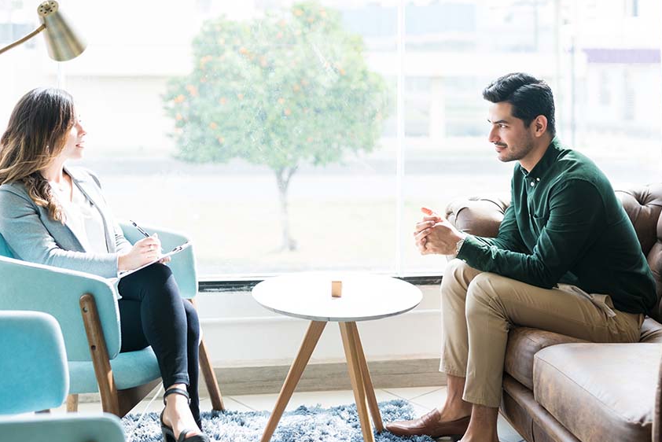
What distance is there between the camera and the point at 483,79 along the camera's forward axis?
3.92 meters

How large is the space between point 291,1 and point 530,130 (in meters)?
1.37

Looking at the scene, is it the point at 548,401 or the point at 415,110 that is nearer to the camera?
the point at 548,401

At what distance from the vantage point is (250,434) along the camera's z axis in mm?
3075

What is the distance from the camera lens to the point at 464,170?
397 cm

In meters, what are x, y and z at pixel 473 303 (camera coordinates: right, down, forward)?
(0.47, 0.27, 2.80)

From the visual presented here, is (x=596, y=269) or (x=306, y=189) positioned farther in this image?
(x=306, y=189)

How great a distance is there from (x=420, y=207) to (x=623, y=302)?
4.27ft

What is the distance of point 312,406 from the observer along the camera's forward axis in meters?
3.41

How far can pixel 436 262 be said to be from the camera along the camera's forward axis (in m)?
3.99

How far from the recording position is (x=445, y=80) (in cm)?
389

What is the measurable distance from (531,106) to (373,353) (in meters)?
1.33

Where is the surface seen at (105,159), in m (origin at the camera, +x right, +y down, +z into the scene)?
(-0.99, -0.27, 3.74)

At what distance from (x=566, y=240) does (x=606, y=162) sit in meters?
1.44

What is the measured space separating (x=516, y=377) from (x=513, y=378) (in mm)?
101

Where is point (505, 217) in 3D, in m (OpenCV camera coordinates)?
(0.65, -0.01, 3.20)

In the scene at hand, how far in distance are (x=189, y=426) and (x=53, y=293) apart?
55cm

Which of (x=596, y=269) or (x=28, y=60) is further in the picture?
(x=28, y=60)

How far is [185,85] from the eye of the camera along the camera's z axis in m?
3.76

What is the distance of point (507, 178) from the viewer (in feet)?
13.3

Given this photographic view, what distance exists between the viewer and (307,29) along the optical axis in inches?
150
